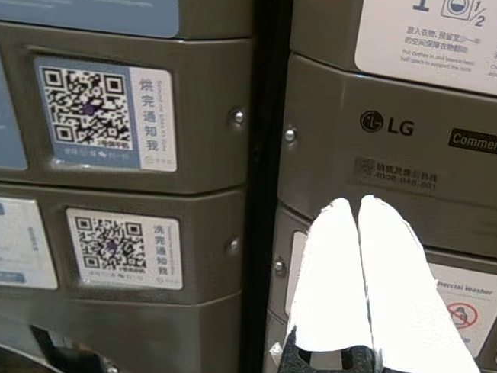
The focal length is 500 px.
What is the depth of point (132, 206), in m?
0.433
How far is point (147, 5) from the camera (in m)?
0.335
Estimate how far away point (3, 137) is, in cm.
38.6
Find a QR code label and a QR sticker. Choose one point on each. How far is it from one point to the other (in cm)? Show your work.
QR code label: at (125, 243), depth ≈ 45.9 cm
QR sticker: at (88, 98), depth ≈ 37.4 cm
Offset in the image plane ≈ 11.1 cm
Depth offset = 45.9 - 37.4 = 8.5 cm
Total distance = √(offset in the image plane² + depth offset²) = √(11.1² + 8.5²) = 14.0 cm
